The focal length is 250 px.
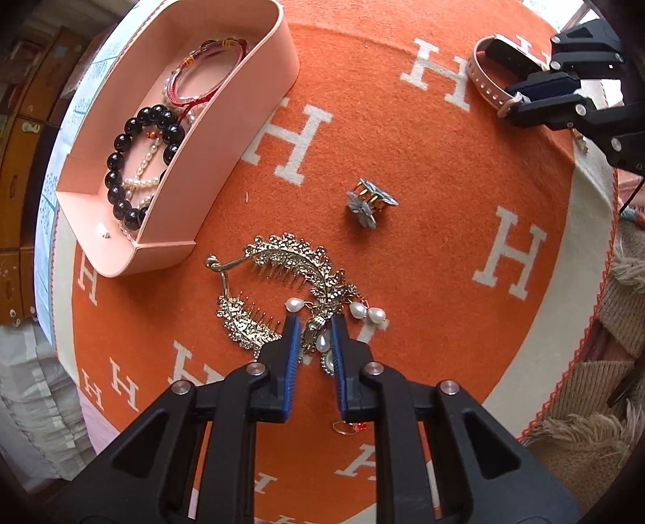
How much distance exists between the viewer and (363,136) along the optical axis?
4.81 inches

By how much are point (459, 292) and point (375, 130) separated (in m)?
0.10

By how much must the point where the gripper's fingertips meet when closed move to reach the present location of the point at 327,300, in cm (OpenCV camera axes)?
(0.6, -0.9, 0.2)

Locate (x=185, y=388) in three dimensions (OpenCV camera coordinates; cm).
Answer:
(-4.3, 4.4, 6.3)

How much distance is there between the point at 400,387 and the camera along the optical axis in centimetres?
6.8

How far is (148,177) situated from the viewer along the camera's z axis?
0.464ft

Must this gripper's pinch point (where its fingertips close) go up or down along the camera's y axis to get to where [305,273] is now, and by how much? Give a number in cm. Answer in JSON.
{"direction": "up", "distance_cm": 2.4}

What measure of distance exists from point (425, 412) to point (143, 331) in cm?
19.0

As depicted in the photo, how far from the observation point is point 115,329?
0.16m

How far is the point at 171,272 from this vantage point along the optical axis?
0.477ft

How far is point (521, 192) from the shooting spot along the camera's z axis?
0.362 feet

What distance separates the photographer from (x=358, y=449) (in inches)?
5.31

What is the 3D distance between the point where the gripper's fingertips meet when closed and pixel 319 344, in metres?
0.02

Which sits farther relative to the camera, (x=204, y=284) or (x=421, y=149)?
(x=204, y=284)

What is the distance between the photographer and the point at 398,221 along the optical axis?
0.404 feet

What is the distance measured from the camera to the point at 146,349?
15.2 centimetres

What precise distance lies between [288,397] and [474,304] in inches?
4.36

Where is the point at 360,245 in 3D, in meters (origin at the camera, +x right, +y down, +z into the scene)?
(0.023, -0.004, 0.127)

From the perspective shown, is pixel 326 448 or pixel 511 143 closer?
pixel 511 143

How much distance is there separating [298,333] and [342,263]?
0.04 metres

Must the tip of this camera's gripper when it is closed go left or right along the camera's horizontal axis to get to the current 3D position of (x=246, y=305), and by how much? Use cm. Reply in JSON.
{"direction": "left", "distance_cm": 4.1}

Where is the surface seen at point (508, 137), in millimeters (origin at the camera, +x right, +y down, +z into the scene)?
(122, -74, 109)

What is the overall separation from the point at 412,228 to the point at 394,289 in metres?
0.03
